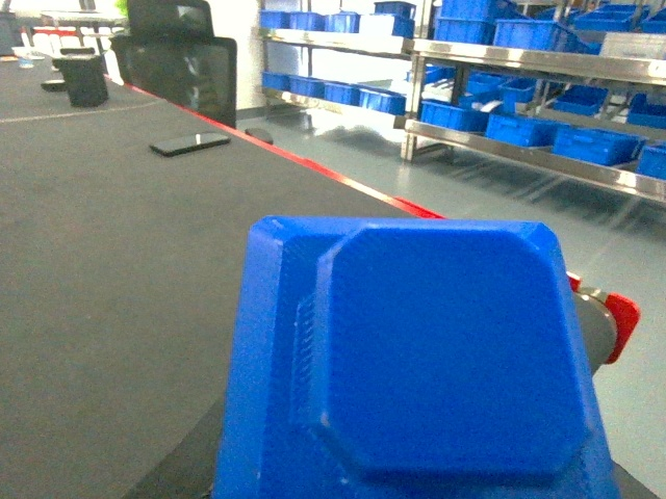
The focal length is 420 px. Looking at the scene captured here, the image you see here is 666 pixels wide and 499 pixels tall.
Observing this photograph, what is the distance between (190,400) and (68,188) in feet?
1.885

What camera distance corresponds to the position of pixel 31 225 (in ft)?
1.983

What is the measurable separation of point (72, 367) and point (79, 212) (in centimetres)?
36.5

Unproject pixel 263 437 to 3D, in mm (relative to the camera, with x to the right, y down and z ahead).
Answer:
(-11, 25, 60)

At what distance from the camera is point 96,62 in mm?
1230

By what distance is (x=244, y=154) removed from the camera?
928 mm

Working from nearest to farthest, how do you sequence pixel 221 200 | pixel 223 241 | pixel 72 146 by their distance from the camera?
pixel 223 241, pixel 221 200, pixel 72 146

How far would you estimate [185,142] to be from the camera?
3.082ft

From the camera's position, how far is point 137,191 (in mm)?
725

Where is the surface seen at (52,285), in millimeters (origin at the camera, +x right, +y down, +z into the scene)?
(-333, 29, 477)

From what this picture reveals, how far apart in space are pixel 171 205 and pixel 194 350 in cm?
36.5

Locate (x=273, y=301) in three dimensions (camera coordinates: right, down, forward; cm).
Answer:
(-1.1, 0.7, 6.8)

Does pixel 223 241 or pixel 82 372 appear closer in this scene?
pixel 82 372

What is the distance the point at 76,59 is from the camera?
3.969ft

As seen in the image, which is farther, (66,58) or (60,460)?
(66,58)

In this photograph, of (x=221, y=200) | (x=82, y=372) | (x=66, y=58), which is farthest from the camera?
(x=66, y=58)

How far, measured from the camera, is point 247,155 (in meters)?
0.922

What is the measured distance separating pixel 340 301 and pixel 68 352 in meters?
0.419

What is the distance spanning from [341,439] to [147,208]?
70.0 cm

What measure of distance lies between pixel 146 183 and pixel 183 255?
295 millimetres

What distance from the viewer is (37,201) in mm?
678

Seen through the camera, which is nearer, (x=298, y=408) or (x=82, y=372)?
(x=298, y=408)

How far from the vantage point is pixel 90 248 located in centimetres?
55.3
